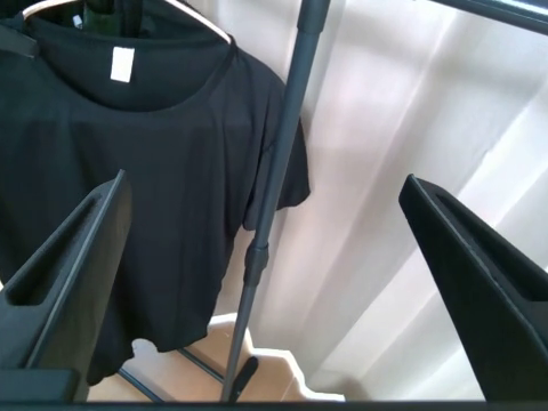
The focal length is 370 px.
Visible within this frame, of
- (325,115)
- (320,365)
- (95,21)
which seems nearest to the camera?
(95,21)

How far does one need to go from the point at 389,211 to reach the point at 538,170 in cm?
22.3

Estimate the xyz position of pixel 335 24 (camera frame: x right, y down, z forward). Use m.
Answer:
(0.082, -0.247, 0.511)

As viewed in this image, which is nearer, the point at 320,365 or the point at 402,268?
the point at 402,268

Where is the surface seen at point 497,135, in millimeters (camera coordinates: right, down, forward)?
(293, -93, 511)

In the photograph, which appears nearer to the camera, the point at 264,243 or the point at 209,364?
the point at 264,243

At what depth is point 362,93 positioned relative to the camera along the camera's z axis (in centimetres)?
55.3

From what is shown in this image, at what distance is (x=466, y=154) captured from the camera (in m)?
0.547

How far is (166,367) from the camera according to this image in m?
1.145

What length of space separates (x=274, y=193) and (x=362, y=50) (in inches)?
9.54

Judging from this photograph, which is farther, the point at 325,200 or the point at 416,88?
the point at 325,200

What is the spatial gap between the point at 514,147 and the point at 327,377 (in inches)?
34.20

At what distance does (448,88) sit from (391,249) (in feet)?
1.037

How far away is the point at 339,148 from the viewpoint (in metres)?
0.632

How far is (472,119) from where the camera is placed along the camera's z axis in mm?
517

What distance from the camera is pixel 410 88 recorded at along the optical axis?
529mm

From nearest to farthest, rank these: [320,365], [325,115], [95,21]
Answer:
[95,21] → [325,115] → [320,365]

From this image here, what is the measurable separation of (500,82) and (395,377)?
74.4 centimetres

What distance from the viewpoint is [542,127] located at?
483mm

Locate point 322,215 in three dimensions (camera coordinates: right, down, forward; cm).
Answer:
(9.5, 1.9, 74.9)

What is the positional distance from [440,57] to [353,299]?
54.5 centimetres

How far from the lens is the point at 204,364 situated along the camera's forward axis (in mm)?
1174

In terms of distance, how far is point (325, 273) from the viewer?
2.848 feet
